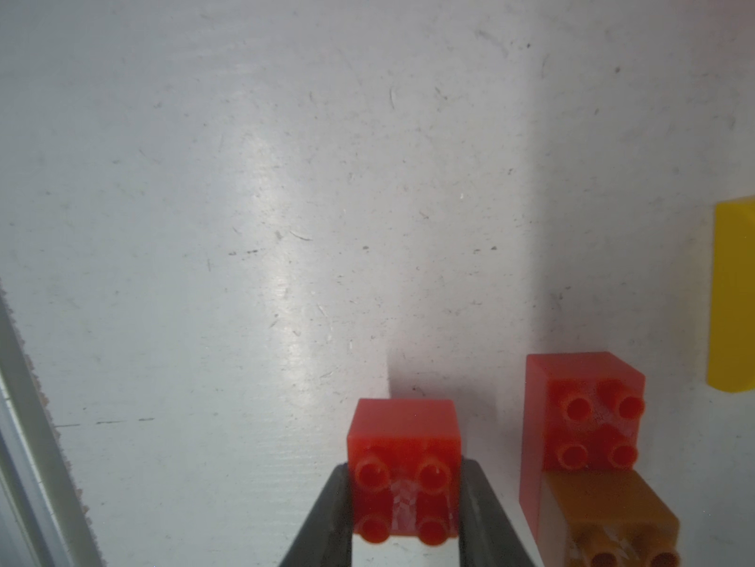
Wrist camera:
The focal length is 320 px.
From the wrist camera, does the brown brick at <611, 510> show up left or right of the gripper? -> right
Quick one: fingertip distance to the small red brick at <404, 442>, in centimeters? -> 1.8
